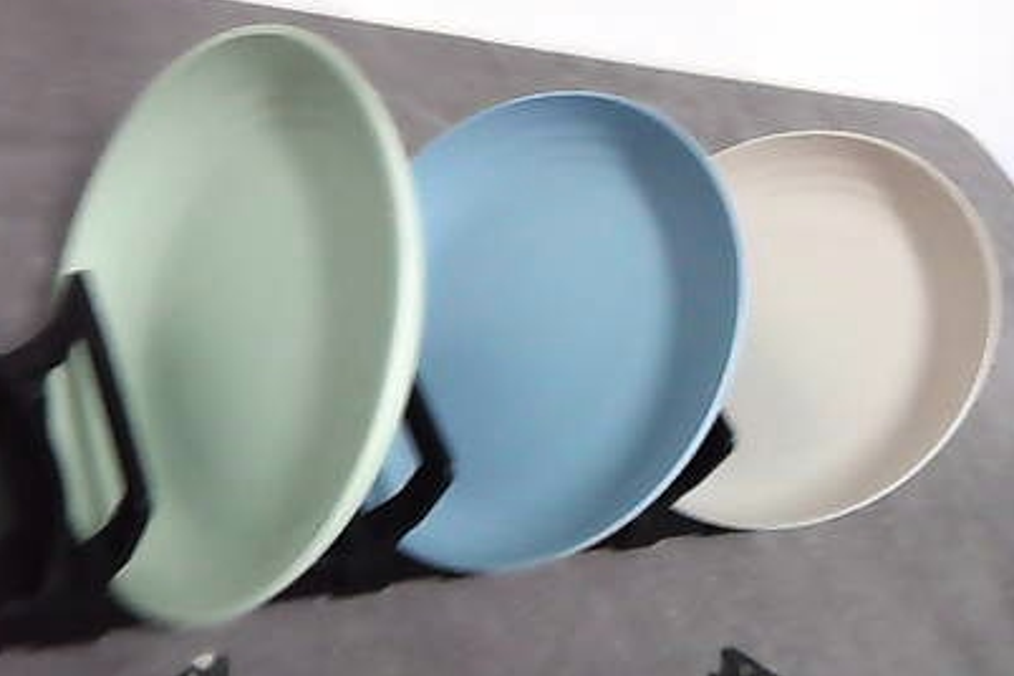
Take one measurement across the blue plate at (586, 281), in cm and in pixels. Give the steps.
Actual size: about 19.0 cm
Opposite edges: (570, 551), (582, 94)
Apparent size = sqrt((582 - 570)^2 + (551 - 94)^2) = 457 px
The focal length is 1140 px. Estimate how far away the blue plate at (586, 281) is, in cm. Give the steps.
Distance = focal length * actual size / apparent size = 1140 * 19.0 / 457 = 47.4 cm
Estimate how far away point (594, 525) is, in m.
0.426
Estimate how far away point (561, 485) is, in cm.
45.2
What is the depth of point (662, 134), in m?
0.452
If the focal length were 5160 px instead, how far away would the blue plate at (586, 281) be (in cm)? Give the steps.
Distance = focal length * actual size / apparent size = 5160 * 19.0 / 457 = 214.5 cm
